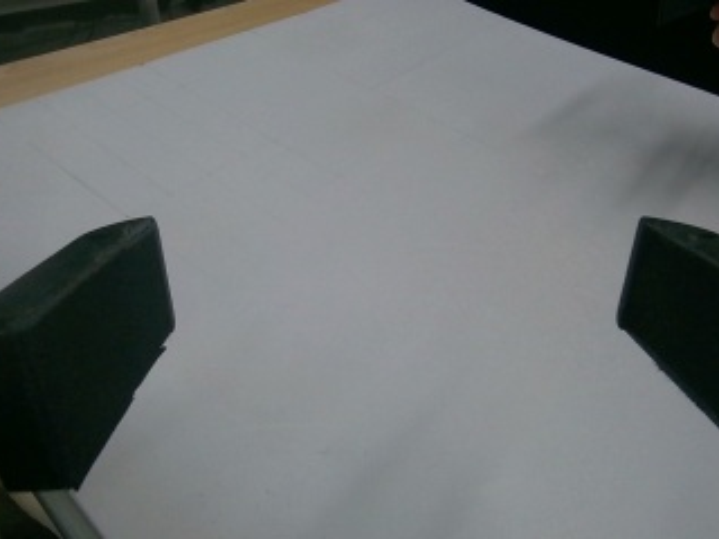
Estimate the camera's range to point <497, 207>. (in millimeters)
339 millimeters
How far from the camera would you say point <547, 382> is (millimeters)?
245 millimeters
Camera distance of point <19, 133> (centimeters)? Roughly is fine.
33 centimeters
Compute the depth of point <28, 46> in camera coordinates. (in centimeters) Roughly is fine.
172 centimeters
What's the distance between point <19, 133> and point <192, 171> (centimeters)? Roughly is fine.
12 centimeters
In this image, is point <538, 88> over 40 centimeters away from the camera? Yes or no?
yes
